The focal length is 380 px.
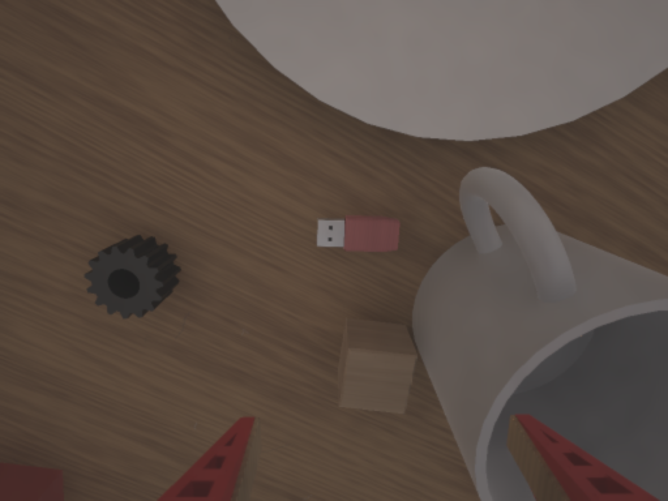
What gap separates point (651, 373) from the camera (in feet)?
0.497

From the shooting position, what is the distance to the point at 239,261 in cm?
17.7

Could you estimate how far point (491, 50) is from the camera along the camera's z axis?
145 millimetres

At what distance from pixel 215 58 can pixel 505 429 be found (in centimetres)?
20.1

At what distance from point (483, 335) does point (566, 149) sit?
0.330ft

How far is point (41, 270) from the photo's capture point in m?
0.178

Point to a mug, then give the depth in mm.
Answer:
(517, 326), 107 mm

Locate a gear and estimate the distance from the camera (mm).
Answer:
[124,283], 169 mm

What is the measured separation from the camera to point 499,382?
0.101 m

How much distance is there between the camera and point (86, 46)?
0.499 ft

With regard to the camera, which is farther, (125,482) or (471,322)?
(125,482)

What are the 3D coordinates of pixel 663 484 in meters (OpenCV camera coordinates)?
(0.113, 0.080, 0.131)

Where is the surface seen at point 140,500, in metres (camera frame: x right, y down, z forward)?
(-0.110, 0.141, 0.216)

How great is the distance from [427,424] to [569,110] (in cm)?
16.2

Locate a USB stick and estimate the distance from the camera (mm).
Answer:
[359,232], 165 mm

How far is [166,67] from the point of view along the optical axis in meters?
0.154

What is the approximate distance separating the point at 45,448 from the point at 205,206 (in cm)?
16.4

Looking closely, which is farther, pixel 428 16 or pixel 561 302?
pixel 428 16

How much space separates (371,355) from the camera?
0.520ft

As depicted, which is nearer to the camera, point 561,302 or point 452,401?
point 561,302
